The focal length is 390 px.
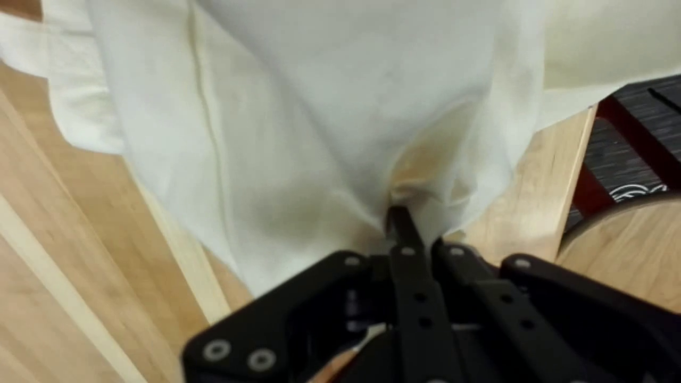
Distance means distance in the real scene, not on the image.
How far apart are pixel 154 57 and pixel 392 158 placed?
115 millimetres

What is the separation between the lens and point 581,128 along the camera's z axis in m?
0.228

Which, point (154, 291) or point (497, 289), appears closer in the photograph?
point (497, 289)

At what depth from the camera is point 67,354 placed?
0.410 m

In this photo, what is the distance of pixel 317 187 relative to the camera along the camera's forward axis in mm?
169

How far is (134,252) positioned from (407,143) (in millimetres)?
253

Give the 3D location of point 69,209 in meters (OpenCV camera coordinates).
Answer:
(-0.200, 0.013, 0.288)

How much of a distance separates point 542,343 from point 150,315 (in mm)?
365

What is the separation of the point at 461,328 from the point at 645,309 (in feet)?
0.161

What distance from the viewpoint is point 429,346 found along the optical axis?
3.05 inches

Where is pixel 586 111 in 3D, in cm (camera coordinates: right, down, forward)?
(14.0, -4.6, 22.3)

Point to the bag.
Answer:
(298, 133)

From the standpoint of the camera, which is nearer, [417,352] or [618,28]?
[417,352]

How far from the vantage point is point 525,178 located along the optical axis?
0.815 feet

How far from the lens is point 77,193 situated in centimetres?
27.9

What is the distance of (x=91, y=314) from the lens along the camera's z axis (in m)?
0.365

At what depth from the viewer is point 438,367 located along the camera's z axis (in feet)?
0.234

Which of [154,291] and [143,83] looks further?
[154,291]
